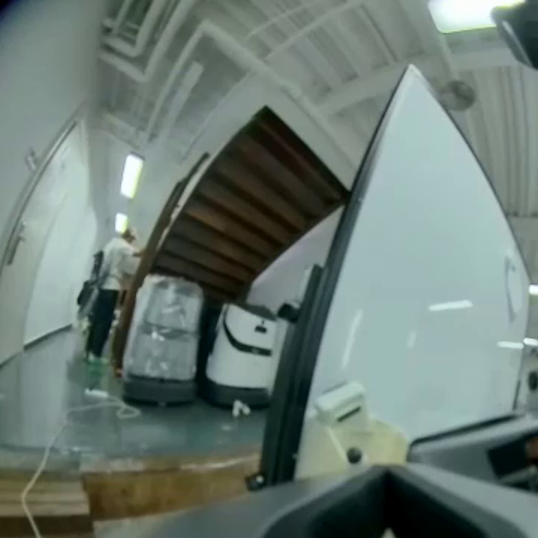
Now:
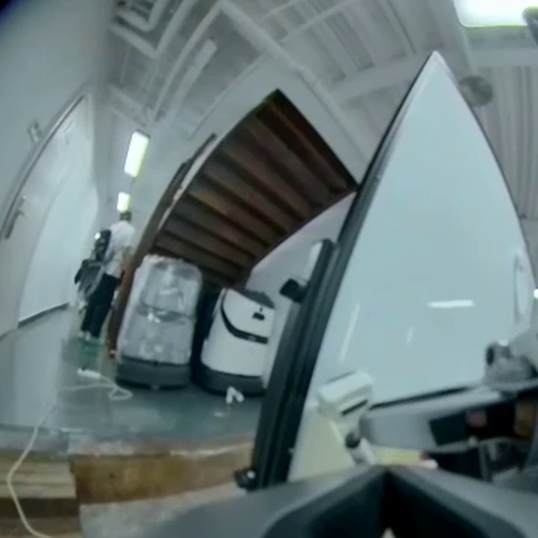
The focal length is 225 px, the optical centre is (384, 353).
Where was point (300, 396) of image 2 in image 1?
[300, 405]
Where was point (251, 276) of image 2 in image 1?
[251, 290]
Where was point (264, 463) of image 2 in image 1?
[271, 470]
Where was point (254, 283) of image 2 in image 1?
[254, 297]
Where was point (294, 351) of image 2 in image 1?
[293, 362]
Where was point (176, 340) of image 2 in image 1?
[180, 357]
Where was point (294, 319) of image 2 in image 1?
[291, 338]
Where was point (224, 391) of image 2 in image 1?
[230, 405]
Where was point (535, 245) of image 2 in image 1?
[529, 241]
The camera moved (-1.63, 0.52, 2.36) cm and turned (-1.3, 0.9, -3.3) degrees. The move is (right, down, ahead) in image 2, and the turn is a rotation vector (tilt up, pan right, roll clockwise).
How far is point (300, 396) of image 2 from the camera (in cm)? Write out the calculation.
Match in image 1: (300, 405)
Lens distortion: small
Without the rotation = (300, 405) rotated by (1.3, -0.9, 3.3) degrees = (294, 395)
Parallax in x = 294 - 300 = -6 px, too small to triangulate
Depth ~ 21.4 cm
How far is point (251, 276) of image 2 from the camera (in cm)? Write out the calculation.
Match in image 1: (251, 290)
Lens distortion: too large to triangulate
Depth ~ 264.8 cm
